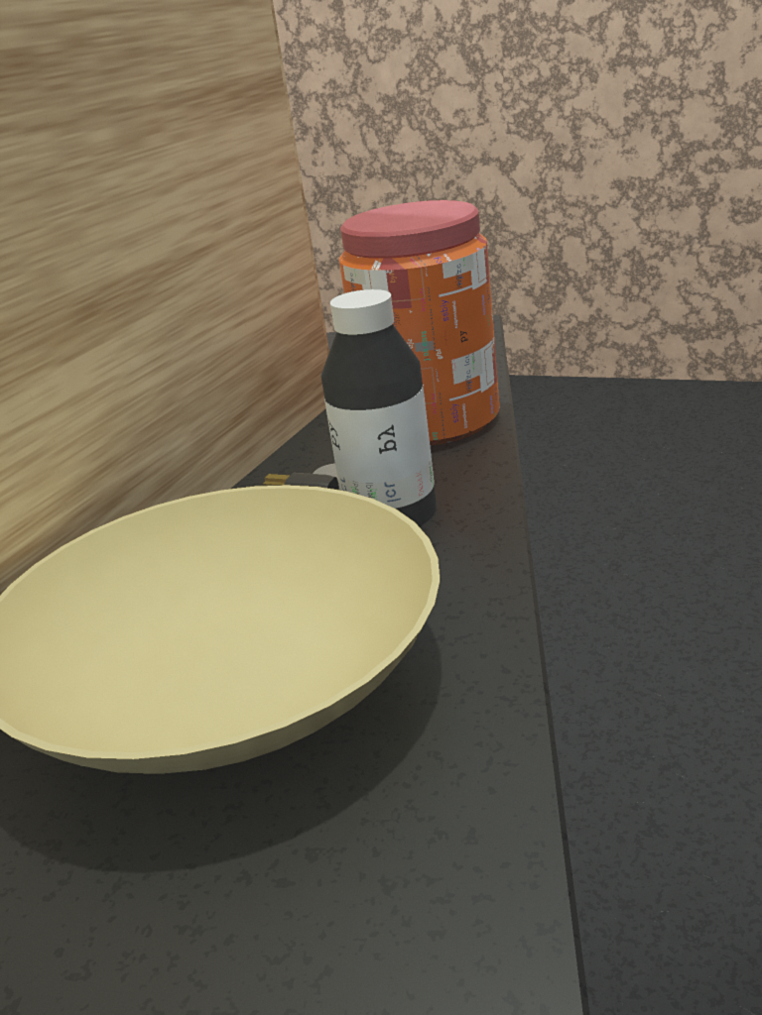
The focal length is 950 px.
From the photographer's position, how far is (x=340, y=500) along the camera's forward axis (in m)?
0.456

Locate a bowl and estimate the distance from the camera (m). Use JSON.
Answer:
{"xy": [210, 627], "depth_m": 0.438}

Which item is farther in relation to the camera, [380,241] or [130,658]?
[380,241]

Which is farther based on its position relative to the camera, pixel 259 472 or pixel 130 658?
pixel 259 472

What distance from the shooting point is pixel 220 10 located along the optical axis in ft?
1.711

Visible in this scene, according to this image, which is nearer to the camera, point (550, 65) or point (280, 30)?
point (550, 65)

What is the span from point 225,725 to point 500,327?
19.26 inches

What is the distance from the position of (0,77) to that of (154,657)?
253 millimetres

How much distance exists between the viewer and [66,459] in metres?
0.452

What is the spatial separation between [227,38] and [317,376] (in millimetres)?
216

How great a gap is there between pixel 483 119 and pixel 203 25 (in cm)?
230.2

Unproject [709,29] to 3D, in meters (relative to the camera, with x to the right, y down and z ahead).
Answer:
(0.799, -1.162, 2.317)

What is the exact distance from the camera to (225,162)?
0.539m

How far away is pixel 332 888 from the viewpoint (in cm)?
30.5

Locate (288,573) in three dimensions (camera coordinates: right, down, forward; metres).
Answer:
(-0.044, 0.032, 0.458)

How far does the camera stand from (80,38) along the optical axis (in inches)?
17.08

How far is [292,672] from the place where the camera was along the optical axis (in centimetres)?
40.1

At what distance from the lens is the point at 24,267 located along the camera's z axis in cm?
41.8
